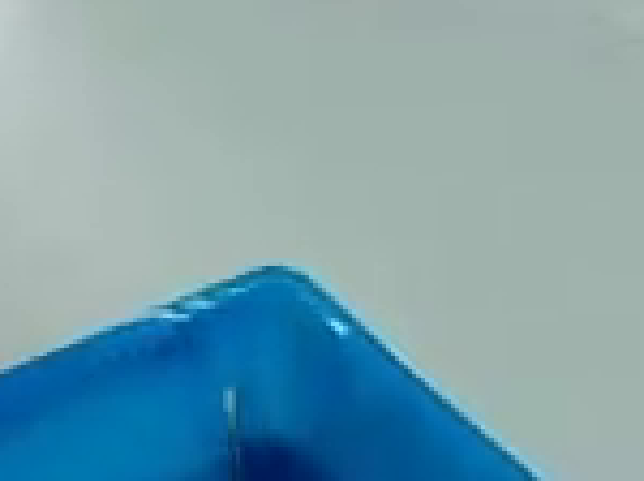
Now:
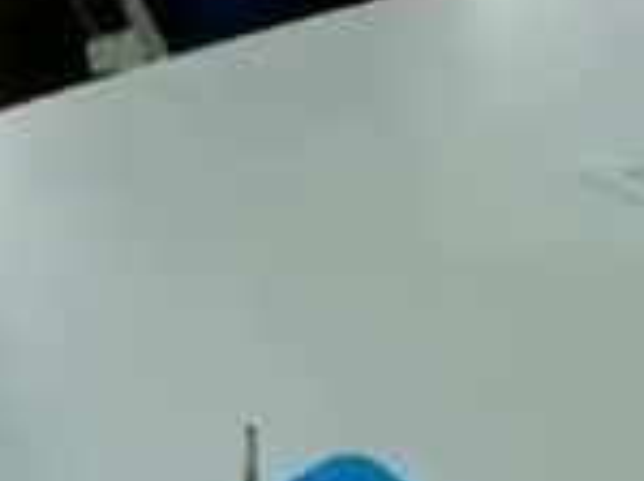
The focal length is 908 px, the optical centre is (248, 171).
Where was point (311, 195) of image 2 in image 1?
[299, 20]
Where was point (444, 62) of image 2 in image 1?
out of view
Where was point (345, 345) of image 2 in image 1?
[318, 173]
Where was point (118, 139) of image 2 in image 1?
out of view
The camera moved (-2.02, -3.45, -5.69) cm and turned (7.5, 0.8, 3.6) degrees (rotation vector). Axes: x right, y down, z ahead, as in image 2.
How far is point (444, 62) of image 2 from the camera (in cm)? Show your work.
In image 1: out of view, so can't triangulate
Depth ≈ 76.5 cm
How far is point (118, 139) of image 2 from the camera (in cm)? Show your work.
In image 1: out of view, so can't triangulate
Depth ≈ 68.8 cm
